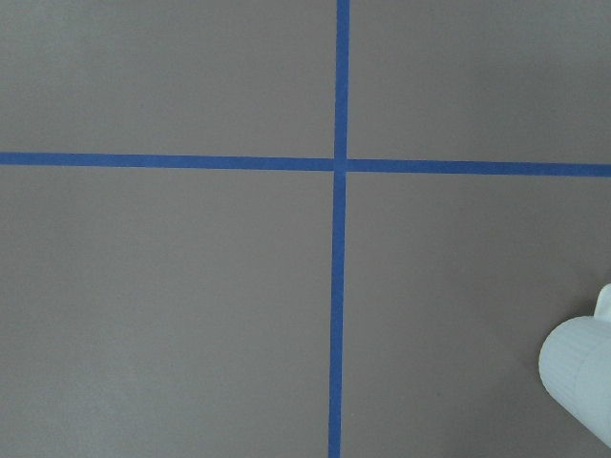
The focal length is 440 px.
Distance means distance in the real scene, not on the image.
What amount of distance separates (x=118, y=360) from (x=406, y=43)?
341 mm

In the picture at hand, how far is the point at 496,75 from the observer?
346 mm

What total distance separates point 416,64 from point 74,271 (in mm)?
318

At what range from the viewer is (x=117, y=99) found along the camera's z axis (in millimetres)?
352

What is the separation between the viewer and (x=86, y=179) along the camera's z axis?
13.97 inches

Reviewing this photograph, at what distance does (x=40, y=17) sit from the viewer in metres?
0.350

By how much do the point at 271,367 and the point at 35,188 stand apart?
0.782ft

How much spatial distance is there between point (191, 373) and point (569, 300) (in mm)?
309

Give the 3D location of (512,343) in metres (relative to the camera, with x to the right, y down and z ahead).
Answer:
(0.165, 0.090, 0.355)

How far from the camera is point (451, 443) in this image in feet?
1.178

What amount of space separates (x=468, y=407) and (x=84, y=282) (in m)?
0.326

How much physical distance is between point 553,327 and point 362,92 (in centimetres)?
24.1

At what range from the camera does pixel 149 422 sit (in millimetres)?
363

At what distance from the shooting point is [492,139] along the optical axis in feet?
1.142

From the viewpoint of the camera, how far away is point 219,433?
0.362 metres

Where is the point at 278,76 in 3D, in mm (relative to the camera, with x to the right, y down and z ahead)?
(-22, -122, 349)

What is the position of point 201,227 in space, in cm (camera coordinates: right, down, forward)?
(-8.3, -0.3, 35.5)

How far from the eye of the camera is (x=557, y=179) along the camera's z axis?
34.8cm
